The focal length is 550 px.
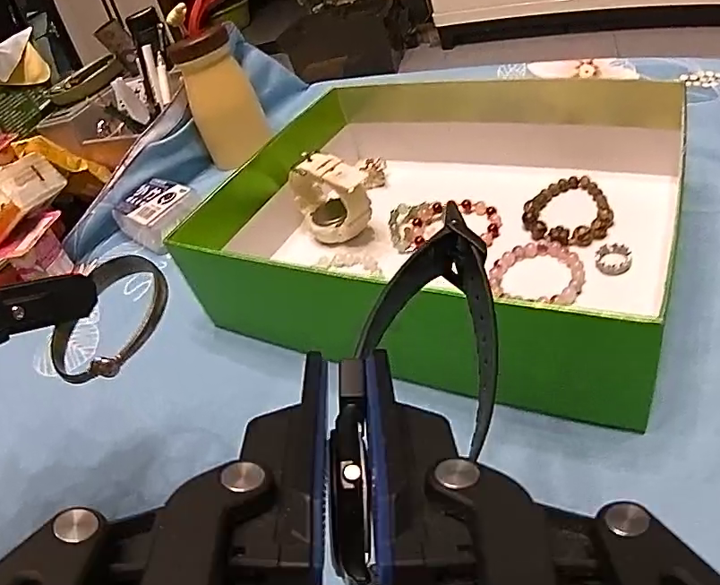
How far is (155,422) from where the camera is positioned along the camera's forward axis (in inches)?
12.37

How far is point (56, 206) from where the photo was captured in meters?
0.593

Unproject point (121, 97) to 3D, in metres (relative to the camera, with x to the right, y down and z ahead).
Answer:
(-0.273, -0.216, 0.557)

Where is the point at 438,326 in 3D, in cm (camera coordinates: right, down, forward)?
(3.3, 1.5, 23.5)

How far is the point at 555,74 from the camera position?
1.603ft

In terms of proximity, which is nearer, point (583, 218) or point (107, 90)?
point (583, 218)

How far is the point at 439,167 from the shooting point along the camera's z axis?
0.425 metres

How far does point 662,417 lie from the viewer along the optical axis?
221 mm

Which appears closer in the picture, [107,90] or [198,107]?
[198,107]

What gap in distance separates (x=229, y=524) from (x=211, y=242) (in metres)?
0.298

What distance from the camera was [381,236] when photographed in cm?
38.5

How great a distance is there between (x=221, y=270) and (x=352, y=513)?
22.8 centimetres

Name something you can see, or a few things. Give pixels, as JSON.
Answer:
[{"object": "box", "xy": [413, 320]}, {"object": "dark watch", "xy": [452, 271]}]

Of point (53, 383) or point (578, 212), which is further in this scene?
point (53, 383)

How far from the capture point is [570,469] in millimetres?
222

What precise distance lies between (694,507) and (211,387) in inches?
10.53

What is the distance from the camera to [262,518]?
0.077 meters

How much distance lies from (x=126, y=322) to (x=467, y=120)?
11.80 inches
